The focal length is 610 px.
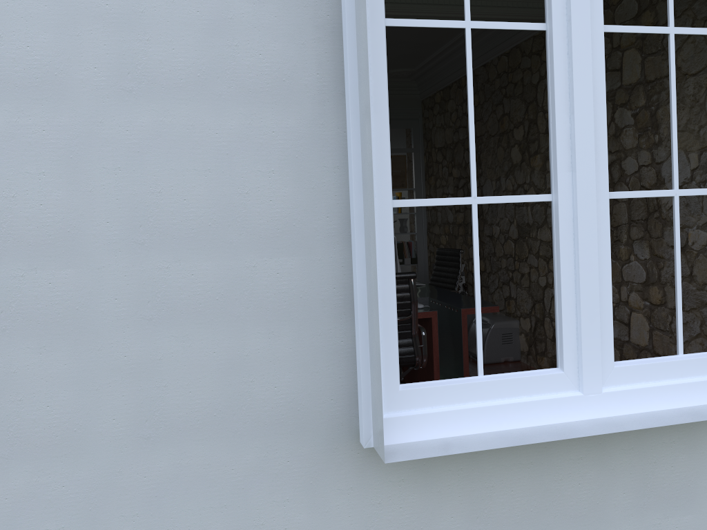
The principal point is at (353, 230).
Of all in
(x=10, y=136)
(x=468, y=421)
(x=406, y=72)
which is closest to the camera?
(x=10, y=136)

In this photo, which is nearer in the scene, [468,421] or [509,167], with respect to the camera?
[468,421]

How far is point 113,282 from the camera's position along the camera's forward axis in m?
1.78

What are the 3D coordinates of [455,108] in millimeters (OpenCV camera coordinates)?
(1113, -1343, 6682)

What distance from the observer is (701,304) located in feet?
11.1

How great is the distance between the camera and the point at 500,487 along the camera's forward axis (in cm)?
205

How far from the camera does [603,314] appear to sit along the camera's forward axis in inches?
78.5

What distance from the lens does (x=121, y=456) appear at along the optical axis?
1.79m

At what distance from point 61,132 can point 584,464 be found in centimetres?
200

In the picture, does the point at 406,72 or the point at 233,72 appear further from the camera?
the point at 406,72

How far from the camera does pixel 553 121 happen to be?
195 cm

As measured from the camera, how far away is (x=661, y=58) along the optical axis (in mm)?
3607

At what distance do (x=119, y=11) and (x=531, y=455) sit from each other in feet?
6.31

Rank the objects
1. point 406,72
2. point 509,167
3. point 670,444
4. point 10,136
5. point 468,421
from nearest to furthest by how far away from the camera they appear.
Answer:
point 10,136, point 468,421, point 670,444, point 509,167, point 406,72

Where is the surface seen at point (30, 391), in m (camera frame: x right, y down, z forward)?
(-0.91, 0.46, 1.73)

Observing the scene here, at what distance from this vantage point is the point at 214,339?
1842mm

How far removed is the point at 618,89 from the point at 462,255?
117 inches

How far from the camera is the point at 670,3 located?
6.75ft

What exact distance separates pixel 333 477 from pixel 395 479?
21 cm

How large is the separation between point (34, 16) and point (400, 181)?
6.29 meters

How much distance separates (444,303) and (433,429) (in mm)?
2448

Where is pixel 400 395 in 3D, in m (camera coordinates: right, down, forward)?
(0.14, 0.50, 1.85)

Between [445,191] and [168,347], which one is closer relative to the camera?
[168,347]
